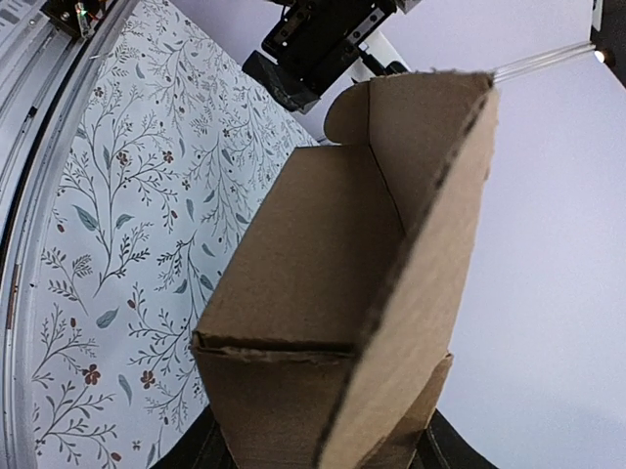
[request] Where in the image do you see the half-formed carton, and how far from the camera (in inches)? Not visible? Then just say "can't see it".
[reply] (x=332, y=293), 2.7 inches
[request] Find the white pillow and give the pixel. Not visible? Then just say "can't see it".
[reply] can't see it
